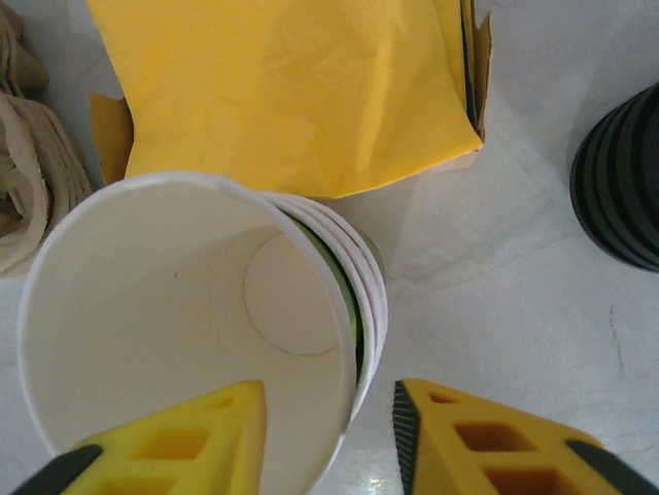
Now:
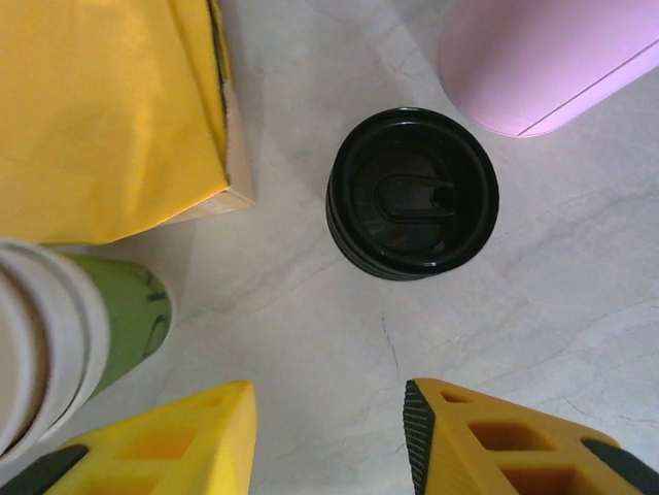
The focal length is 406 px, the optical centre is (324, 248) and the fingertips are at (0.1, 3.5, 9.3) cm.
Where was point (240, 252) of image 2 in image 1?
[444, 217]
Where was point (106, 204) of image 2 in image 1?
[333, 156]
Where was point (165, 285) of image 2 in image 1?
[371, 245]
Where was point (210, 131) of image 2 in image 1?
[451, 77]
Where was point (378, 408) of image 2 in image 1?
[589, 410]
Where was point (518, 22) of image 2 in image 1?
out of view
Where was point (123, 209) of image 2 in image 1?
[353, 163]
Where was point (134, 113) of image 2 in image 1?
[373, 51]
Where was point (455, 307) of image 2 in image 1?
out of view
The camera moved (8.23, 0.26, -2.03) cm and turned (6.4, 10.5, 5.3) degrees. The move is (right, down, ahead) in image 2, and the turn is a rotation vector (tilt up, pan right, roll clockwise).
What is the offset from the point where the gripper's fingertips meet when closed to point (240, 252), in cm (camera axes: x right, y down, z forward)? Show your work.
Same point in image 1: (444, 217)
Lens distortion: small
Without the rotation = (444, 217) rotated by (-6.4, -10.5, -5.3) degrees = (365, 256)
Disparity in x = 365 - 240 = 125 px
Pixels from centre = 365 - 324 = 41 px
Depth = (focal length × move right - pixels from centre × move ahead) / disparity = (406 × 8.23 - 41 × (-2.03)) / 125 = (3341.38 - (-83.23)) / 125 = 3424.61 / 125 = 27.4 cm
Right of the camera = (x - centre x) × depth / focal length = (240 - 324) × 27.4 / 406 = -5.7 cm
Down from the camera = (y - centre y) × depth / focal length = (252 - 248) × 27.4 / 406 = 0.3 cm
Offset = (right, down, depth) - fingertips = (-5.7, 0.3, 27.4) - (0.1, 3.5, 9.3) = (-5.8, -3.2, 18.1) cm
Between the fingers? no
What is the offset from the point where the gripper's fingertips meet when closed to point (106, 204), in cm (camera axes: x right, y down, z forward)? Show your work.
Same point in image 1: (333, 156)
Lens distortion: small
Without the rotation = (333, 156) rotated by (-6.4, -10.5, -5.3) degrees = (252, 205)
Disparity in x = 252 - 106 = 146 px
Pixels from centre = 252 - 324 = -72 px
Depth = (focal length × move right - pixels from centre × move ahead) / disparity = (406 × 8.23 - (-72) × (-2.03)) / 146 = (3341.38 - 146.16) / 146 = 3195.22 / 146 = 21.9 cm
Right of the camera = (x - centre x) × depth / focal length = (106 - 324) × 21.9 / 406 = -11.8 cm
Down from the camera = (y - centre y) × depth / focal length = (204 - 248) × 21.9 / 406 = -2.4 cm
Offset = (right, down, depth) - fingertips = (-11.8, -2.4, 21.9) - (0.1, 3.5, 9.3) = (-11.9, -5.9, 12.6) cm
Between the fingers? no
